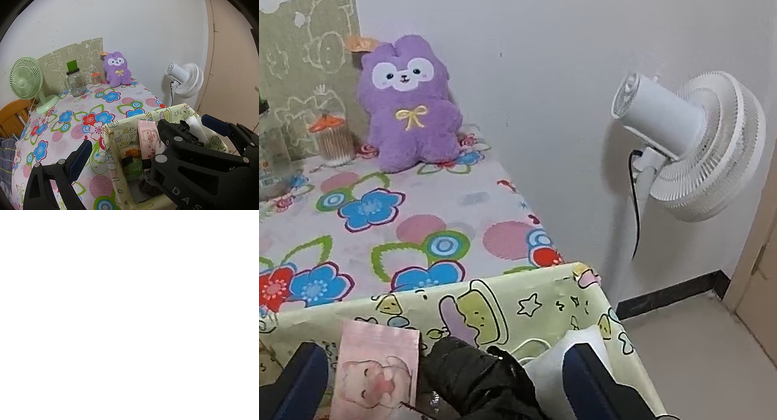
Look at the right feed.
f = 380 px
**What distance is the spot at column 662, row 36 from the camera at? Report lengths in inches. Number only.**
27.7

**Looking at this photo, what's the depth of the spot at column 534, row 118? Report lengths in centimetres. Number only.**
71.6

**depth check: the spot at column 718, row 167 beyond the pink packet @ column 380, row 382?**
yes

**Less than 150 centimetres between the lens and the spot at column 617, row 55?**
yes

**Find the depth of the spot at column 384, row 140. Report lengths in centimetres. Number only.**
49.9

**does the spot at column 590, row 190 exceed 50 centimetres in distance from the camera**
yes

